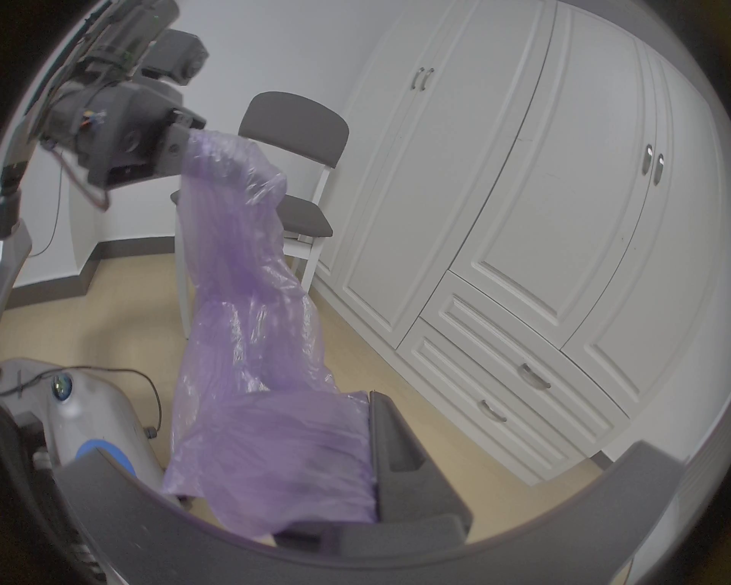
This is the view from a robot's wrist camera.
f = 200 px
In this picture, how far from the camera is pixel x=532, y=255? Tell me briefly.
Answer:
Close to 0.414 m.
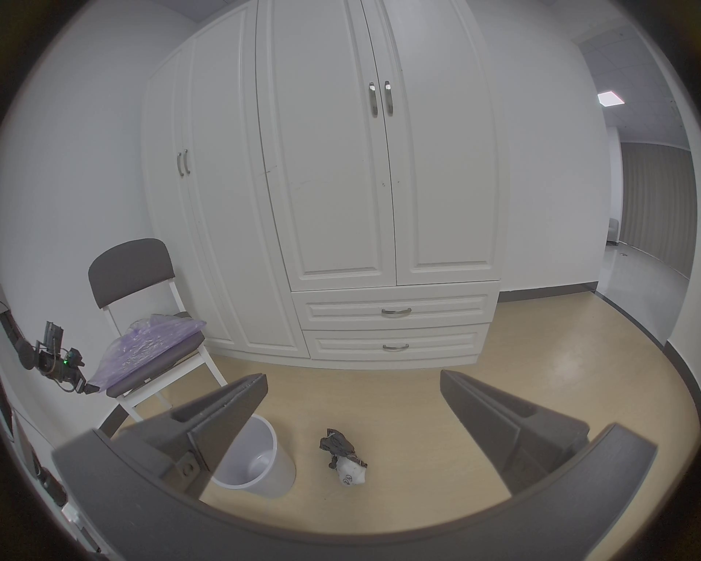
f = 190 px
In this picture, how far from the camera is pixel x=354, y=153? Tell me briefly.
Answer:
Close to 0.498 m.
